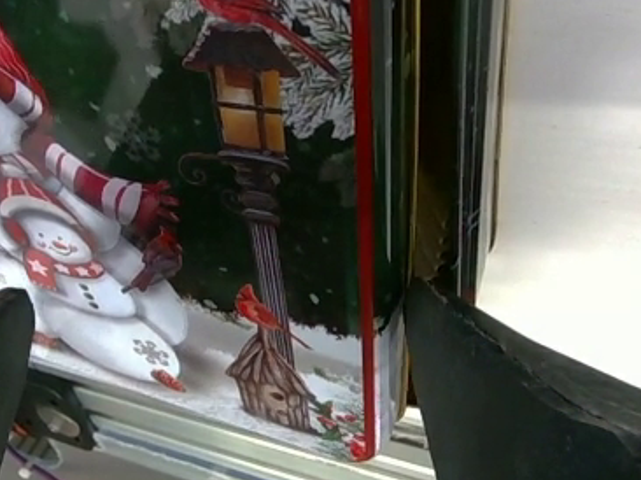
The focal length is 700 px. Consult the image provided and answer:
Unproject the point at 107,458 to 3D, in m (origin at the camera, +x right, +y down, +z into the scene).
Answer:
(-0.144, 0.148, 0.461)

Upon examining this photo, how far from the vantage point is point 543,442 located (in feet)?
0.283

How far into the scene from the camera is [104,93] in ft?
0.390

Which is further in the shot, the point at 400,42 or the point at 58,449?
the point at 58,449

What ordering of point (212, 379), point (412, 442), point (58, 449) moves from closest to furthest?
point (212, 379)
point (412, 442)
point (58, 449)

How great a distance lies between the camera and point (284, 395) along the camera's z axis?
6.71 inches

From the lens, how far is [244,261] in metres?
0.140

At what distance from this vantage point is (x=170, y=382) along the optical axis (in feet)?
0.616

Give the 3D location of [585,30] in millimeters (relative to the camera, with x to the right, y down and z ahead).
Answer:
(58, -46, 156)

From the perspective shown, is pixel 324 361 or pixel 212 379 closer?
pixel 324 361

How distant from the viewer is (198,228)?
0.449ft

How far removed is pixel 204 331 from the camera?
0.537 ft

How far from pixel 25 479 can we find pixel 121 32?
522mm

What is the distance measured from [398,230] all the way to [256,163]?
0.098 ft

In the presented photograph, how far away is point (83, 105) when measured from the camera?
0.123 m

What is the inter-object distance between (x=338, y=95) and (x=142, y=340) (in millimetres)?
99

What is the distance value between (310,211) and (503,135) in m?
0.079

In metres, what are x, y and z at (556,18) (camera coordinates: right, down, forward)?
(0.052, -0.049, 0.157)

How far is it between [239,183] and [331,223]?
0.060 ft

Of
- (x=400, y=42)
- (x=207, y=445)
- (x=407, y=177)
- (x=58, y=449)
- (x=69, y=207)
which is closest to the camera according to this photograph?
(x=400, y=42)

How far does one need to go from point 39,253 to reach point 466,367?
107 mm

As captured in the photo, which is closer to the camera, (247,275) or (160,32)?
(160,32)

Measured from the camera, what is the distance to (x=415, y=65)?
11.3 centimetres
